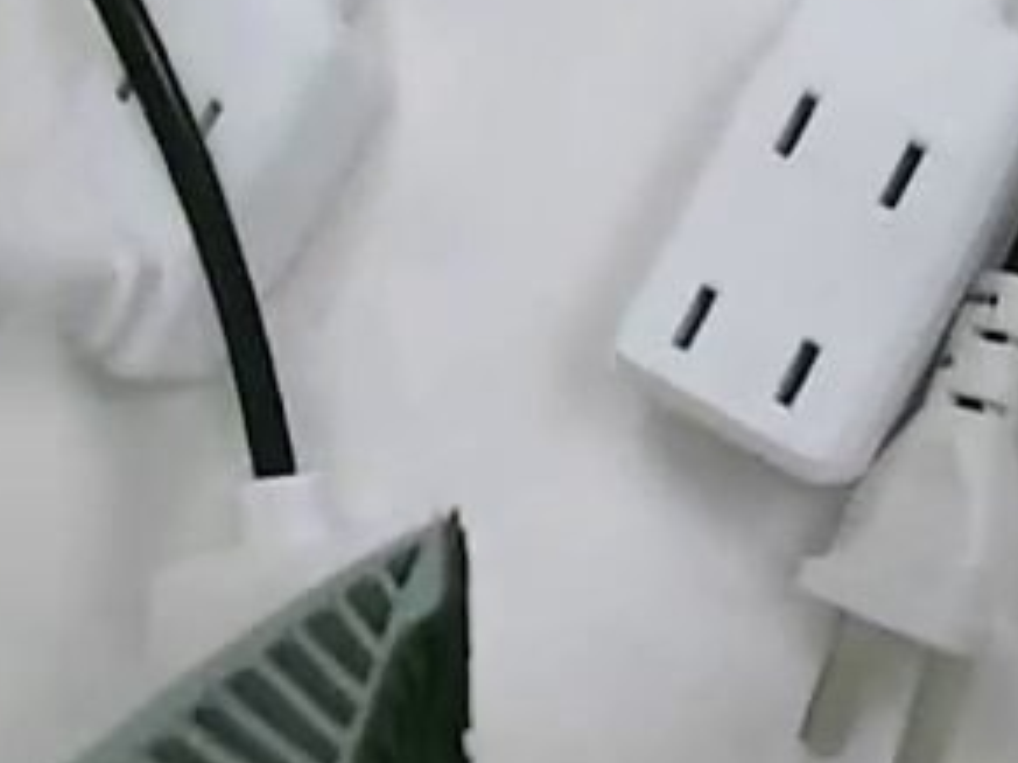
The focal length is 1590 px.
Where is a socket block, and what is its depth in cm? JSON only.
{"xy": [837, 229], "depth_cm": 15.3}
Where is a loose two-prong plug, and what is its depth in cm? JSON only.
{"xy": [911, 600], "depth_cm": 15.2}
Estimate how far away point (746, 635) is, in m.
0.160
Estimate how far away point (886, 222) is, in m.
0.151
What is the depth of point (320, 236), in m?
0.183
